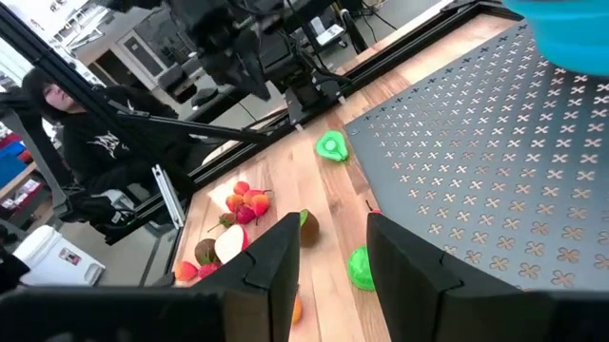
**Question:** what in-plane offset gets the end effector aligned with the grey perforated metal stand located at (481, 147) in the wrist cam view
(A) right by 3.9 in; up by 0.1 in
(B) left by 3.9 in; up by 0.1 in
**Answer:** A

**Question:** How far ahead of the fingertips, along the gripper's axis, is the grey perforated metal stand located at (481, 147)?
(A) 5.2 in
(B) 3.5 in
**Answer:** B

